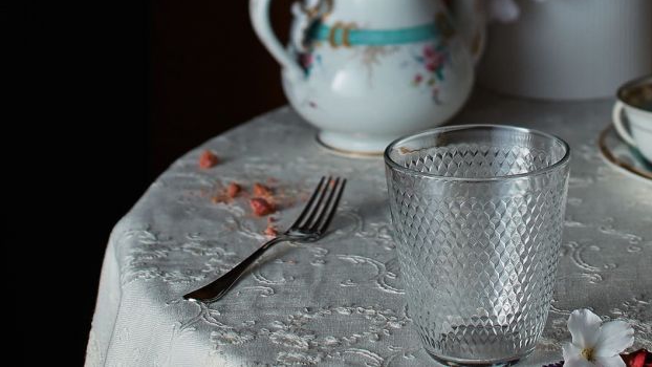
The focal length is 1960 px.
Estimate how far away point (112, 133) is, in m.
1.755
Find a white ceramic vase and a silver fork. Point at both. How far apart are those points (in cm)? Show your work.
White ceramic vase: pixel (572, 45), depth ≈ 132.5 cm
Silver fork: pixel (294, 233), depth ≈ 103.6 cm
Gap across the image ≈ 19.9 cm
Depth gap = 132.5 - 103.6 = 28.9 cm
Total distance = sqrt(gap across the image^2 + depth gap^2) = sqrt(19.9^2 + 28.9^2) = 35.1 cm
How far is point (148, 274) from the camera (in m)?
0.994
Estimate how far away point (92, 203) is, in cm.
170.8
